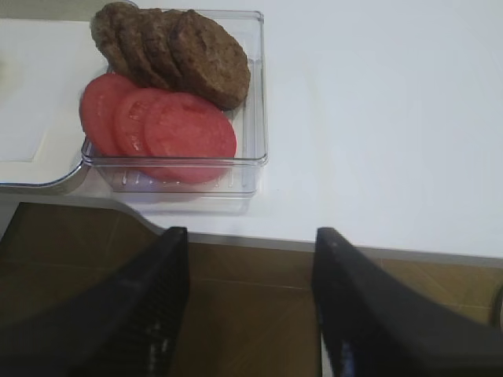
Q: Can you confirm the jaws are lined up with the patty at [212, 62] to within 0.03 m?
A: No
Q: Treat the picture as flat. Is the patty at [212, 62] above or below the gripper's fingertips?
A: Above
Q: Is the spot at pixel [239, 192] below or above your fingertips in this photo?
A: Above
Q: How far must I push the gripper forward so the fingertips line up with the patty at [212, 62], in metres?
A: 0.255 m
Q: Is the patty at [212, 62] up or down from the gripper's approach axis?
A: Up
